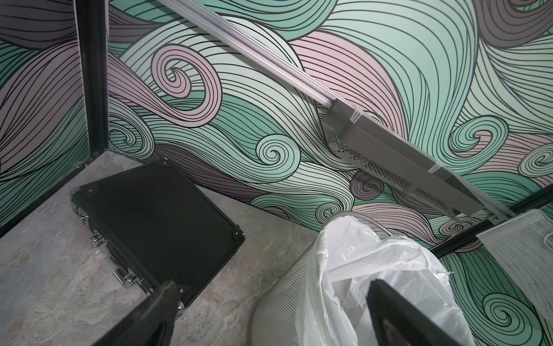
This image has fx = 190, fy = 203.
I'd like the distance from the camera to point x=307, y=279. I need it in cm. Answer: Around 23.9 cm.
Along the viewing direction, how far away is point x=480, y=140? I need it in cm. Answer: Around 50.9 cm.
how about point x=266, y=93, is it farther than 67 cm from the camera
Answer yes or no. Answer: No.
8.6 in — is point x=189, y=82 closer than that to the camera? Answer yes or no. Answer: No.
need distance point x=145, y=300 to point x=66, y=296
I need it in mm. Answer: Around 399 mm.
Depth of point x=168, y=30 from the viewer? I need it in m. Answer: Around 0.395 m.
